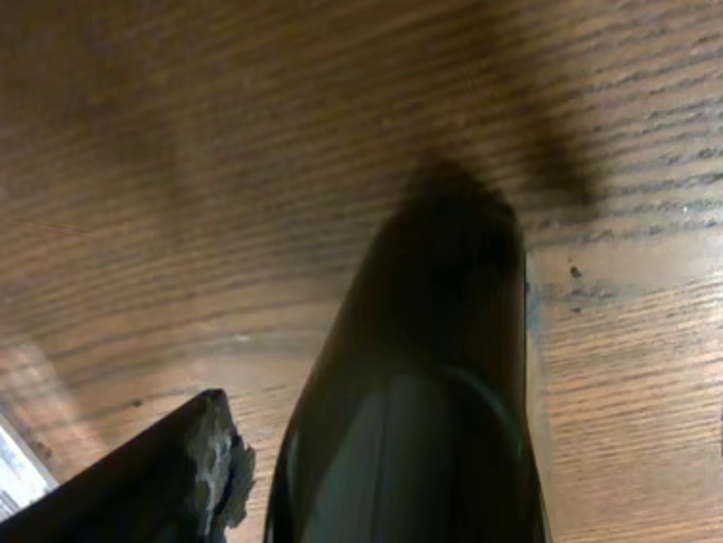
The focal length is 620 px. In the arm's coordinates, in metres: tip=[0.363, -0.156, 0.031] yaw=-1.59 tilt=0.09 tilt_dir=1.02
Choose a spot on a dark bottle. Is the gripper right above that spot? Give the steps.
Dark bottle: at (406, 465)
Spot straight below the gripper: (468, 290)
Gap right in the picture: about -0.003 m
Gap up in the picture: about 0.016 m (measured parallel to the ground, though from here the point appears below the landing spot)
Picture right, in the arm's axes = (cos(yaw), sin(yaw)) = (cos(-1.59), sin(-1.59)) = (-0.019, -1.000)
Picture up, in the arm's axes = (-sin(yaw), cos(yaw)) = (1.000, -0.019)
Move = gap right * picture right + gap up * picture up = -0.003 * (-0.019, -1.000) + 0.016 * (1.000, -0.019) = (0.016, 0.003) m
Goal = tip + move = (0.363, -0.156) + (0.016, 0.003) = (0.379, -0.153) m
Distance to move = sqrt(0.016^2 + 0.003^2) = 0.016 m
Lined up (within 0.02 m)? 0.016 < 0.02, so yes
